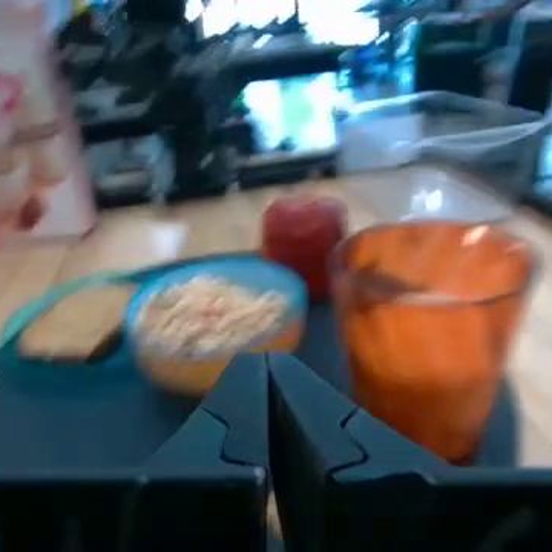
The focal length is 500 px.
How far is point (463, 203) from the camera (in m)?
0.51
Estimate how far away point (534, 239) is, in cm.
47.9
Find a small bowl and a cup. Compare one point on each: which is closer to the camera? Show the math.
Small bowl: pixel (186, 374), depth ≈ 30.0 cm
Cup: pixel (431, 278), depth ≈ 26.6 cm
Comparison: 26.6 < 30.0
Closer: cup
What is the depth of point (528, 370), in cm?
32.1
